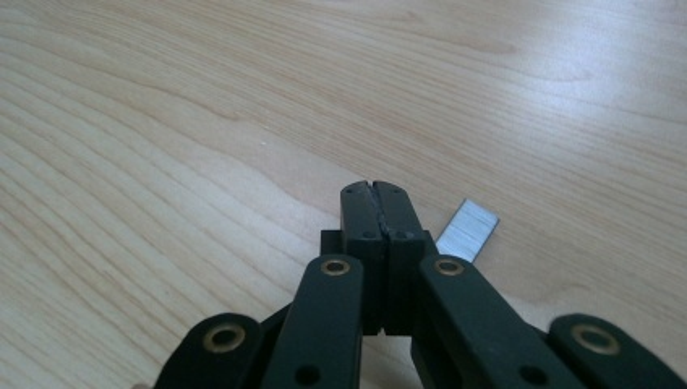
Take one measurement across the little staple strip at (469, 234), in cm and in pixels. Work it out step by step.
Real span ≈ 1.2 cm
Opposite edges: (450, 222), (483, 243)
Apparent span = √((483 − 450)² + (243 − 222)²) = 39 px
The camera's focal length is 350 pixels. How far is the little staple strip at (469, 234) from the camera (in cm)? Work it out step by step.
Distance from the camera = focal length × real span ÷ apparent span = 350 × 1.2 ÷ 39 = 10.8 cm
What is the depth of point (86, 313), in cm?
11.0
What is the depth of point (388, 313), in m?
0.079
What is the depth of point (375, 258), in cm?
7.9
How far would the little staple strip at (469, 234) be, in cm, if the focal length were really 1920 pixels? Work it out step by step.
Distance from the camera = focal length × real span ÷ apparent span = 1920 × 1.2 ÷ 39 = 59.1 cm
